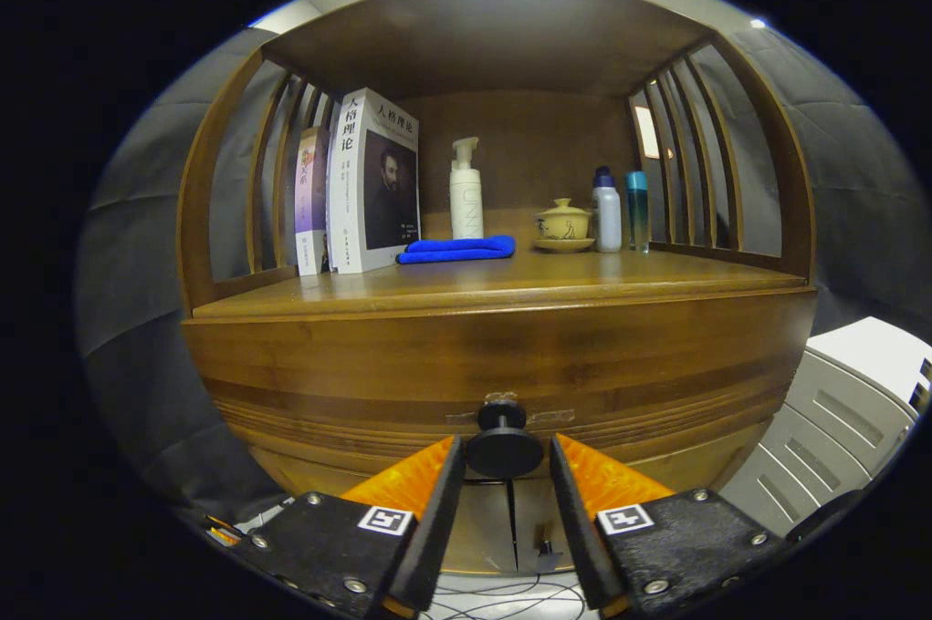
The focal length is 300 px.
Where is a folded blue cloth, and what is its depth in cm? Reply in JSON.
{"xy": [457, 249], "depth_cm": 34.7}
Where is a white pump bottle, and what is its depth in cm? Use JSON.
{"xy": [466, 191], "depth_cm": 36.1}
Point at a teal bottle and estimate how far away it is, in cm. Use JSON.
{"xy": [637, 210], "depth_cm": 38.4}
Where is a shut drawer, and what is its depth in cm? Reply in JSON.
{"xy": [497, 374], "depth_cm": 16.1}
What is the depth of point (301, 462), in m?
0.17
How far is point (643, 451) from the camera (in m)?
0.17
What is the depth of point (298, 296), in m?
0.17
